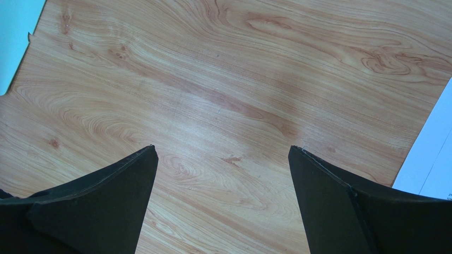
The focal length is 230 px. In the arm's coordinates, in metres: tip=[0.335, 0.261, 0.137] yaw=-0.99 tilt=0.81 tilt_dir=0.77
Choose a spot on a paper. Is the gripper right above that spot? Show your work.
Paper: pixel (19, 11)
Where the gripper would land: (243, 131)
Offset right in the picture ≈ -0.306 m
Offset up in the picture ≈ 0.160 m
Picture right, in the arm's axes = (cos(yaw), sin(yaw)) = (cos(-0.99), sin(-0.99)) = (0.549, -0.836)
Picture up, in the arm's axes = (-sin(yaw), cos(yaw)) = (0.836, 0.549)
Move = offset right × picture right + offset up × picture up = -0.306 × (0.549, -0.836) + 0.160 × (0.836, 0.549) = (-0.034, 0.344) m
New position = tip + move = (0.335, 0.261) + (-0.034, 0.344) = (0.301, 0.605) m
Length of the move = √((-0.034)² + 0.344²) = 0.346 m
Lined up (within 0.02 m)? 0.346 ≥ 0.02, so no
